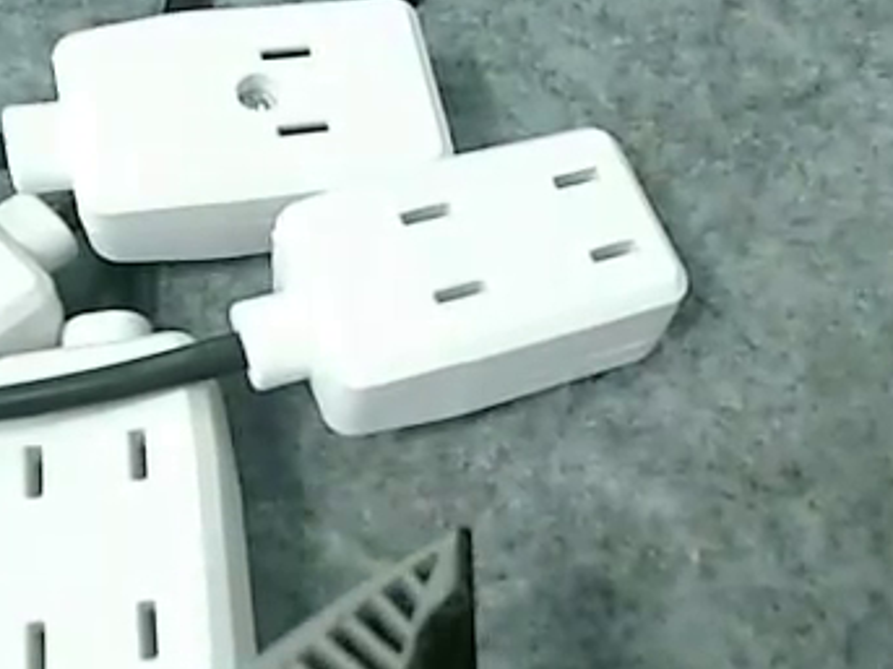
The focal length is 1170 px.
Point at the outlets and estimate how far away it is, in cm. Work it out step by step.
Pixel: (467, 272)
Edge pixels: (243, 347), (661, 228)
Apparent size = √((661 - 243)² + (347 - 228)²) = 435 px
Real size ≈ 5.7 cm
Distance = focal length × real size / apparent size = 1170 × 5.7 / 435 = 15.3 cm
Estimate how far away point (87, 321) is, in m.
0.160
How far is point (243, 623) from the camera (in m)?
0.143
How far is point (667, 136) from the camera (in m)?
0.188
